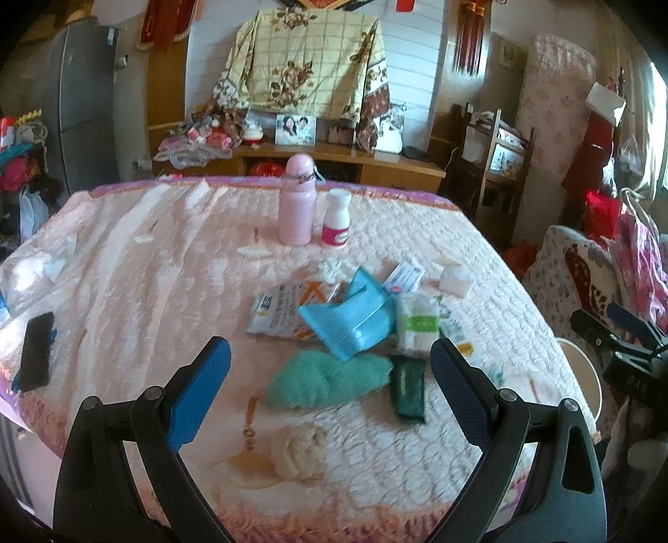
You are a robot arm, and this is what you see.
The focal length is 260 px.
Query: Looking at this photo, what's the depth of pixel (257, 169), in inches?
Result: 55.1
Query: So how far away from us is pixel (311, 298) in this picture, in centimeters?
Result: 31.9
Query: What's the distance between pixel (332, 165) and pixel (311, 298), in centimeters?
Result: 137.8
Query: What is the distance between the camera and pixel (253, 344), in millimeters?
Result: 294
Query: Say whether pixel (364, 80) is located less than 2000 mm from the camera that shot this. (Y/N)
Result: Y
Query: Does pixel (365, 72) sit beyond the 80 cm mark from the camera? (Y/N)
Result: Y
